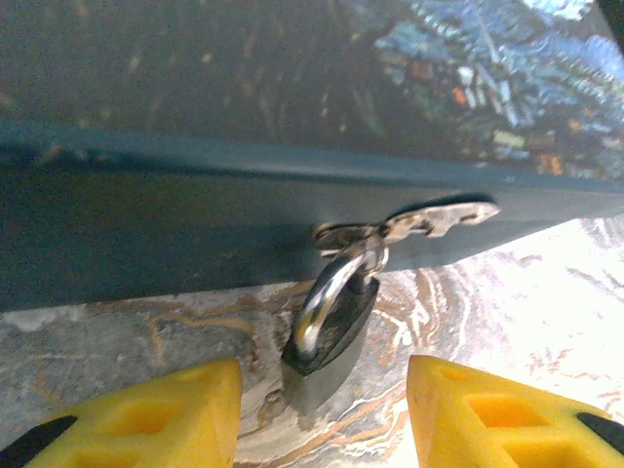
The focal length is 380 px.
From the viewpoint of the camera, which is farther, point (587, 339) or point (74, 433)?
point (587, 339)

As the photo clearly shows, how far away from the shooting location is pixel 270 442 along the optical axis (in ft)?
0.328

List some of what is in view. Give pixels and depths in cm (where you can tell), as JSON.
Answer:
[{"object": "padlock", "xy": [331, 317]}, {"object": "box", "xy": [194, 223]}, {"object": "bench", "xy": [546, 292], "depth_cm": 18.4}]

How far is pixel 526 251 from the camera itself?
18.8 centimetres

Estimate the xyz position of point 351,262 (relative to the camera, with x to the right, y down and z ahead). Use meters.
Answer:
(0.007, 0.005, 0.075)

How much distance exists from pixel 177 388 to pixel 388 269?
8.2 cm

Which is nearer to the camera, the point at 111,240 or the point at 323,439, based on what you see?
the point at 111,240

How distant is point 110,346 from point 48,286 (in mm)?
25

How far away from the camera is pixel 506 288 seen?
0.557 ft

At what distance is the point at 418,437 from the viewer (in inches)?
3.35

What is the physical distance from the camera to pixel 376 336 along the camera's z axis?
0.127 m

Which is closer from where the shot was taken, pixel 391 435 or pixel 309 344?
pixel 309 344

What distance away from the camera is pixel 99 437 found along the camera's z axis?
5.9cm

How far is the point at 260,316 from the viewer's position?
0.110 meters

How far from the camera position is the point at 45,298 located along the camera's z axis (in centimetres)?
7.8

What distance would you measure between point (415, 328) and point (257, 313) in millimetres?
60

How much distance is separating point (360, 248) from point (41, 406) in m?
0.075

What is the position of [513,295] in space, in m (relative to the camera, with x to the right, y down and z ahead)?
(0.088, 0.028, 0.171)
